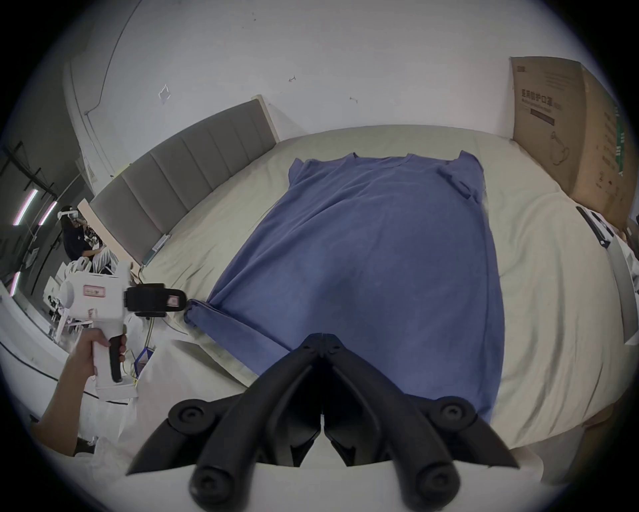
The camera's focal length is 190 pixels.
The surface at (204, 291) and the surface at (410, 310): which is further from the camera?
The surface at (204, 291)

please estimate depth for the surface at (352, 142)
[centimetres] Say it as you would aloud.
Sixty-nine centimetres

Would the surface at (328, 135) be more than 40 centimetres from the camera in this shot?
Yep

